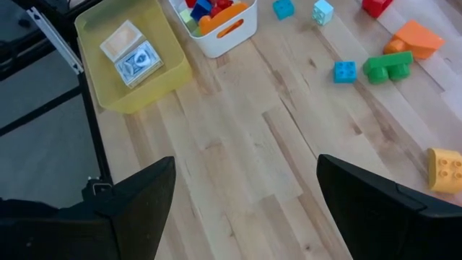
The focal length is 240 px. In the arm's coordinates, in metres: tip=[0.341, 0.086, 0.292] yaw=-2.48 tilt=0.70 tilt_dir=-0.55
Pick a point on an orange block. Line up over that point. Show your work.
Orange block: at (414, 39)
Spot straight below the gripper: (288, 190)
Offset right in the picture ≈ 0.216 m
Offset up in the picture ≈ 0.232 m
Picture right, in the arm's axes = (cos(yaw), sin(yaw)) = (cos(-2.48), sin(-2.48)) = (-0.789, -0.614)
Picture up, in the arm's axes = (-sin(yaw), cos(yaw)) = (0.614, -0.789)
Move = offset right * picture right + offset up * picture up = 0.216 * (-0.789, -0.614) + 0.232 * (0.614, -0.789) = (-0.028, -0.316) m
New position = tip + move = (0.341, 0.086) + (-0.028, -0.316) = (0.313, -0.230) m
Distance to move = sqrt((-0.028)^2 + (-0.316)^2) = 0.317 m
Lined up to begin with (within 0.02 m)? 0.317 >= 0.02, so no
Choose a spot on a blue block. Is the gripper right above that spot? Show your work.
Blue block: at (345, 67)
Spot straight below the gripper: (288, 190)
Offset right in the picture ≈ 0.110 m
Offset up in the picture ≈ 0.200 m
Picture right, in the arm's axes = (cos(yaw), sin(yaw)) = (cos(-2.48), sin(-2.48)) = (-0.789, -0.614)
Picture up, in the arm's axes = (-sin(yaw), cos(yaw)) = (0.614, -0.789)
Move = offset right * picture right + offset up * picture up = 0.110 * (-0.789, -0.614) + 0.200 * (0.614, -0.789) = (0.036, -0.225) m
New position = tip + move = (0.341, 0.086) + (0.036, -0.225) = (0.377, -0.139) m
Distance to move = sqrt(0.036^2 + (-0.225)^2) = 0.228 m
Lined up (within 0.02 m)? 0.228 >= 0.02, so no
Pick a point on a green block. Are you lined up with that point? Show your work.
Green block: at (385, 67)
Spot straight below the gripper: (288, 190)
Offset right in the picture ≈ 0.169 m
Offset up in the picture ≈ 0.189 m
Picture right, in the arm's axes = (cos(yaw), sin(yaw)) = (cos(-2.48), sin(-2.48)) = (-0.789, -0.614)
Picture up, in the arm's axes = (-sin(yaw), cos(yaw)) = (0.614, -0.789)
Move = offset right * picture right + offset up * picture up = 0.169 * (-0.789, -0.614) + 0.189 * (0.614, -0.789) = (-0.017, -0.253) m
New position = tip + move = (0.341, 0.086) + (-0.017, -0.253) = (0.324, -0.167) m
Distance to move = sqrt((-0.017)^2 + (-0.253)^2) = 0.254 m
Lined up (within 0.02 m)? 0.254 >= 0.02, so no
